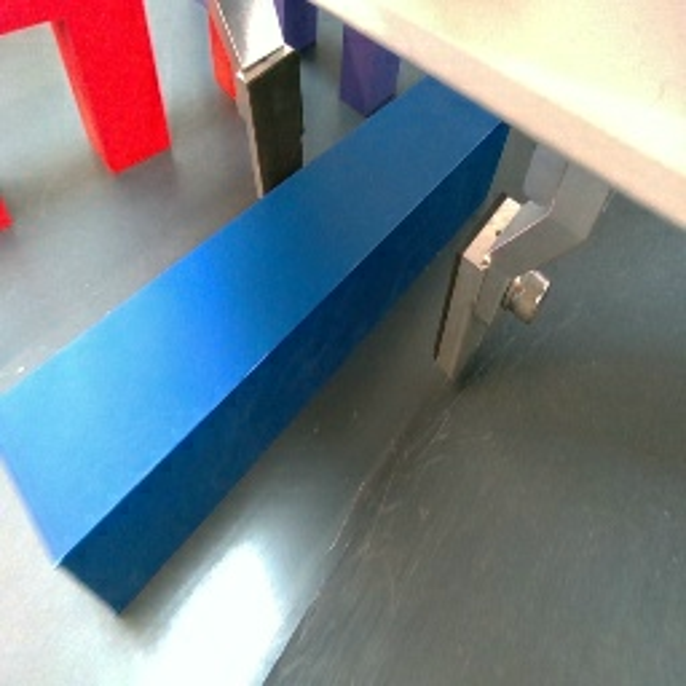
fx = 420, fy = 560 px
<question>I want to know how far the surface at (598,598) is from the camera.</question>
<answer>7.2 cm</answer>
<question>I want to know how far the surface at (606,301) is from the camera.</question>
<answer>12.5 cm</answer>
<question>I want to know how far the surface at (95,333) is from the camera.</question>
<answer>10.9 cm</answer>
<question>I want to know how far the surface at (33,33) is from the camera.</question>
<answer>24.5 cm</answer>
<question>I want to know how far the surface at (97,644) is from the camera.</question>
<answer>10.9 cm</answer>
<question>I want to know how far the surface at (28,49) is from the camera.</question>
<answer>23.7 cm</answer>
